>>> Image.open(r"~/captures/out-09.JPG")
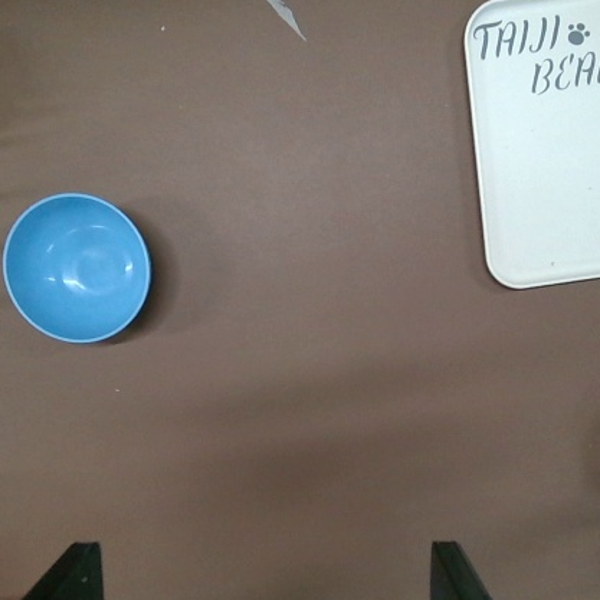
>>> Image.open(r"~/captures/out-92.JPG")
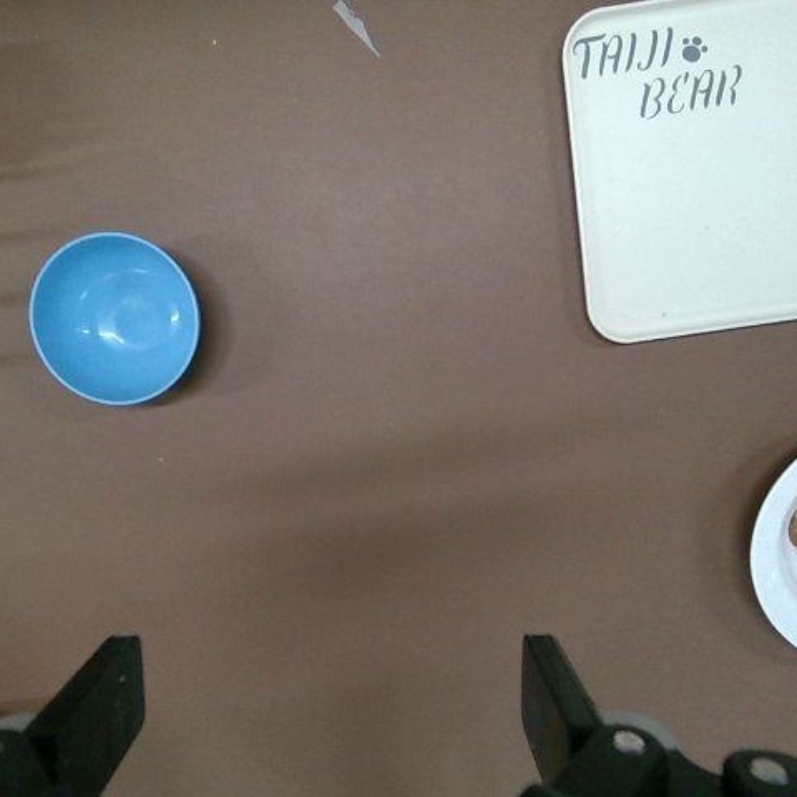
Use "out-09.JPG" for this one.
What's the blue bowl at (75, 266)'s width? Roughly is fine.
~14 centimetres
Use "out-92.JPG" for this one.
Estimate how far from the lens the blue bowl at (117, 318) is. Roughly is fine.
~55 centimetres
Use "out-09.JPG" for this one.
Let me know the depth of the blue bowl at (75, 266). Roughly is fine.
~55 centimetres
